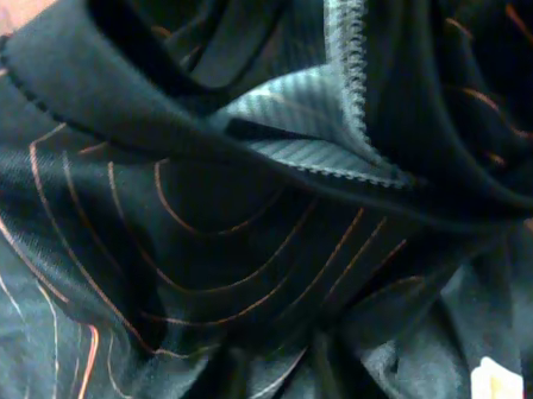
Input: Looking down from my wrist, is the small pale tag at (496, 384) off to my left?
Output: no
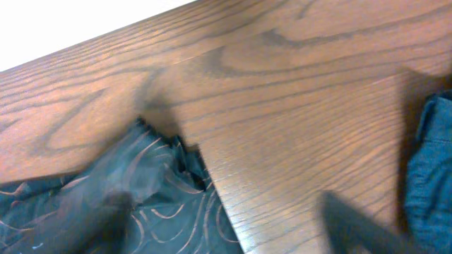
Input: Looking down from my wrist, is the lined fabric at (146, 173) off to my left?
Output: yes
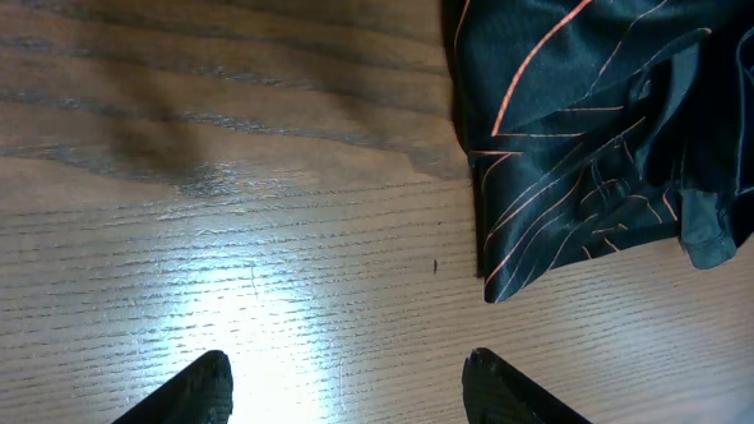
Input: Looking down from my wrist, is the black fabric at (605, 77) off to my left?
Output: no
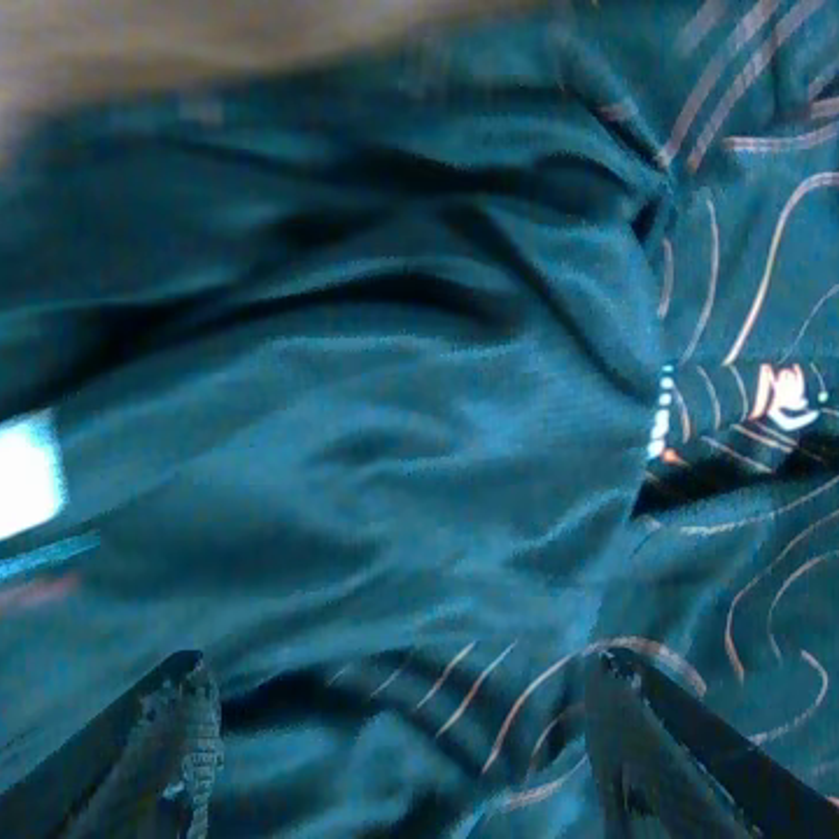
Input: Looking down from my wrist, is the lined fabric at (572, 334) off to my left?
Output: no
